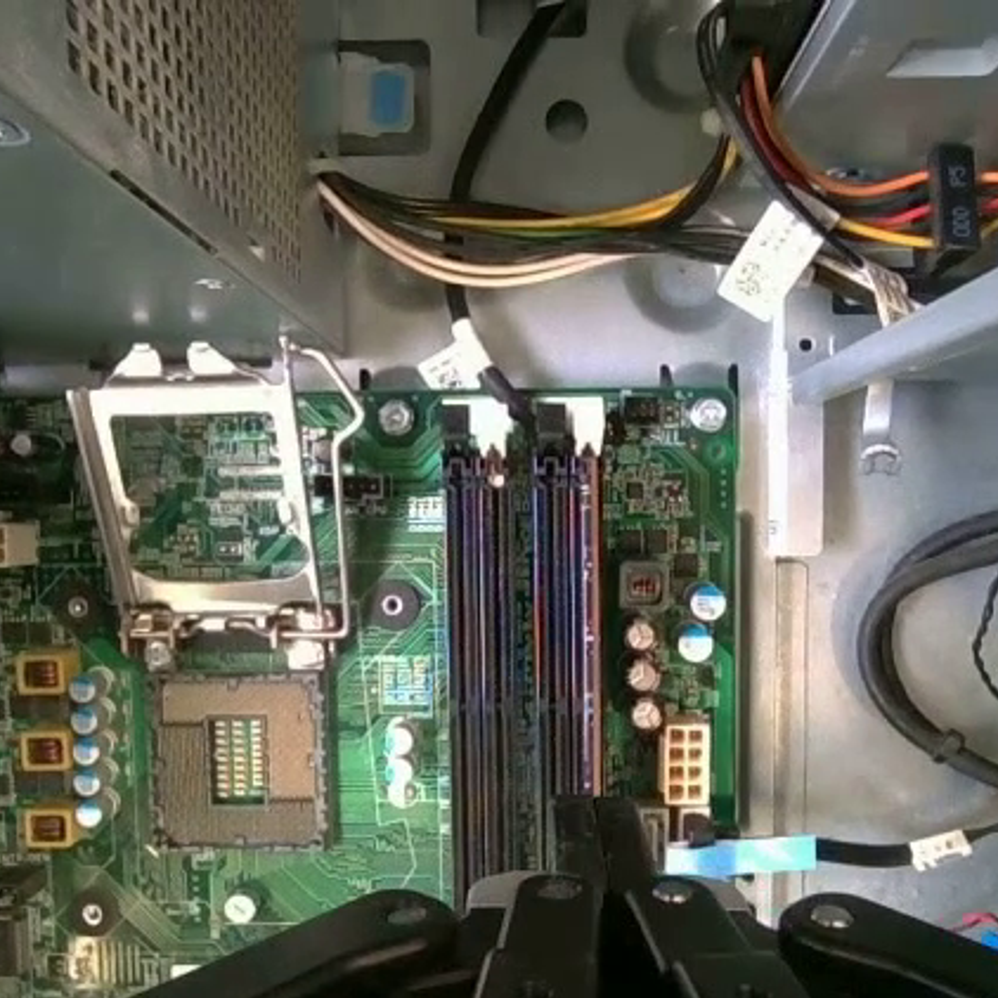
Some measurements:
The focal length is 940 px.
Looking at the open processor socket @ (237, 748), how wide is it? 3.9 cm.
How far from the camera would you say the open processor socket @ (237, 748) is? 22.1 cm.
